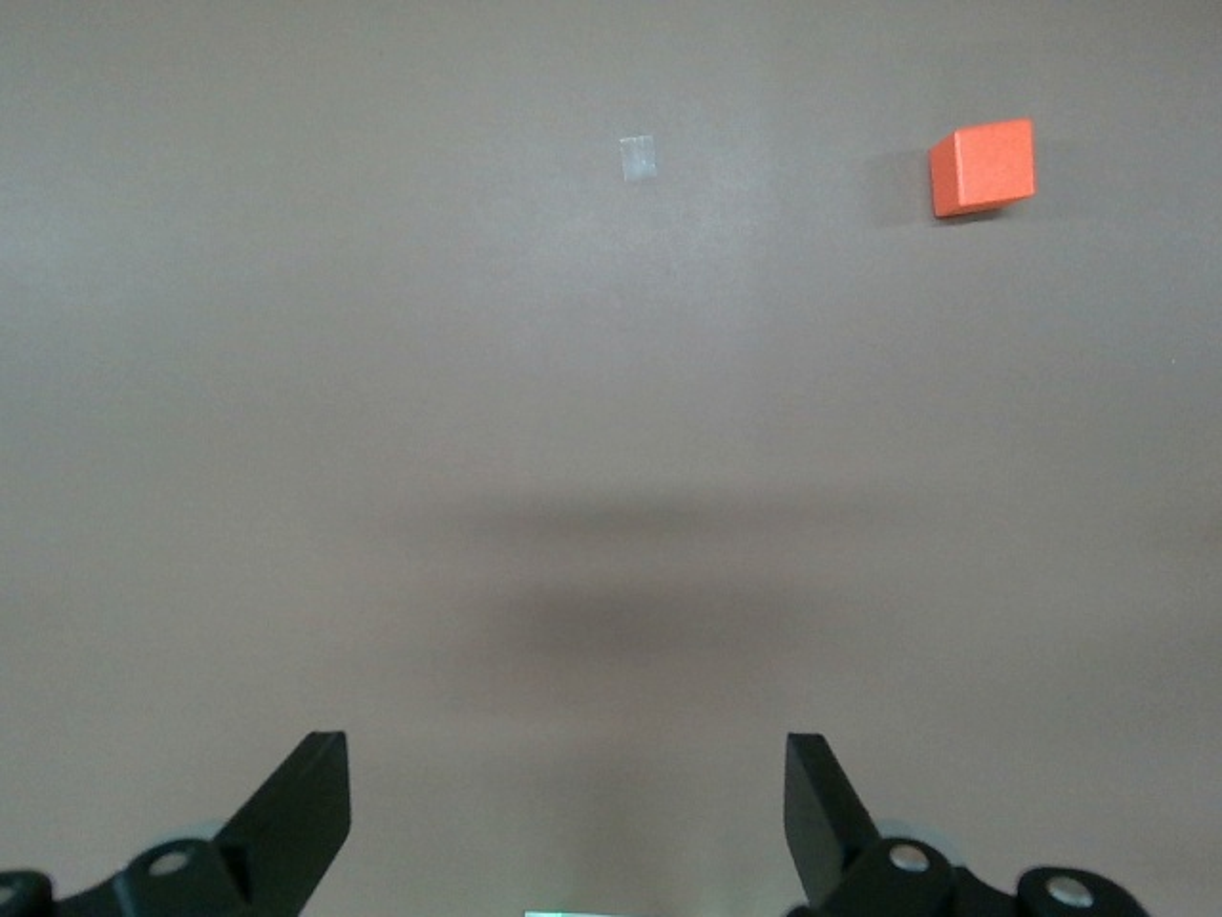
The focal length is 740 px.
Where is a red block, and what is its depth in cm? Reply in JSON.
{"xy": [982, 170], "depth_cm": 48.0}
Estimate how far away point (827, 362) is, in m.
0.56
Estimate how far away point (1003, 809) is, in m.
0.61
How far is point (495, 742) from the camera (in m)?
0.62
